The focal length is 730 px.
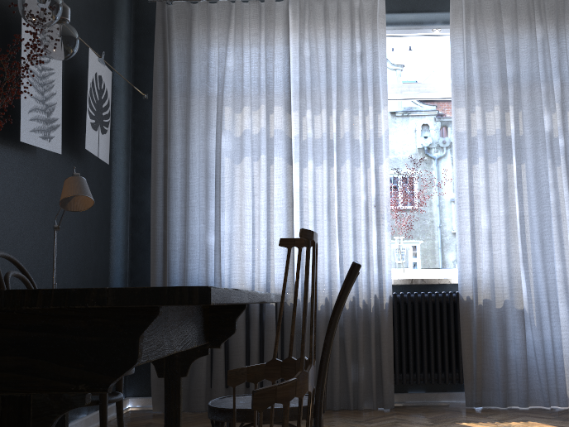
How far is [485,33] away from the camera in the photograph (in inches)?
194

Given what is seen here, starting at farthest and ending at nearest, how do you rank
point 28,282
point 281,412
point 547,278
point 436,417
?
point 547,278, point 436,417, point 28,282, point 281,412

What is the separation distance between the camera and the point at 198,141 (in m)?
5.01

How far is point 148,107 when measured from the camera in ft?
17.2

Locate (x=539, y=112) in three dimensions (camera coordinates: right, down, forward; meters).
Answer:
(1.70, -0.67, 4.79)

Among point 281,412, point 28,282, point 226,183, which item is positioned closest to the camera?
point 281,412

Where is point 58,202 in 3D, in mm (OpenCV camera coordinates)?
(-1169, -58, 3878)

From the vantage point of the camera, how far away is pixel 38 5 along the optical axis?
1924 millimetres

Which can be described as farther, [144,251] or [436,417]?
[144,251]

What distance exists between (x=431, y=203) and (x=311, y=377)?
3856mm

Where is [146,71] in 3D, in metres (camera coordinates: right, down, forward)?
(-0.97, -1.01, 5.26)

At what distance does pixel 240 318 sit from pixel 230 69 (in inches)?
66.9

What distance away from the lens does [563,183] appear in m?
4.78

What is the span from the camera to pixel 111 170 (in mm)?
4772

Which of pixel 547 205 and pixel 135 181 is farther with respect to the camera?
pixel 135 181

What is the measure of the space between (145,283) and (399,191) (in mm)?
1834

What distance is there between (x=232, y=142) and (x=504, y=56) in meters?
1.93

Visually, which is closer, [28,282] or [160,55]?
[28,282]

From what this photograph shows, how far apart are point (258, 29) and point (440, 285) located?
2.16 m

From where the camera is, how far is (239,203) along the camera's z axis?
16.1 ft

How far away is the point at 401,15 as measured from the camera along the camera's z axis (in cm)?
521

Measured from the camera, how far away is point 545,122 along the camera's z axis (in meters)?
4.82

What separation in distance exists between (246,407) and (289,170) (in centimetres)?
291
